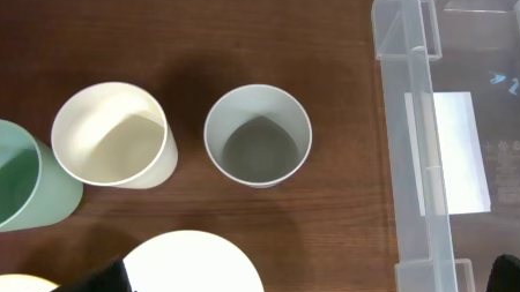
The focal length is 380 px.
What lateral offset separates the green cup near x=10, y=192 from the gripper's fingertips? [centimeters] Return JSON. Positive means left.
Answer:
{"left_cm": 25.4}
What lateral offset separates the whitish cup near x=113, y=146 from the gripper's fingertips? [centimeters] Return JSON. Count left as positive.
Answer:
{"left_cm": 17.5}
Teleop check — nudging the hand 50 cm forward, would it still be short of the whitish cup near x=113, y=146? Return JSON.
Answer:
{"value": false}
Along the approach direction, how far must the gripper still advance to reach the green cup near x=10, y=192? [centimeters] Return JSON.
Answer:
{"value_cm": 19.0}
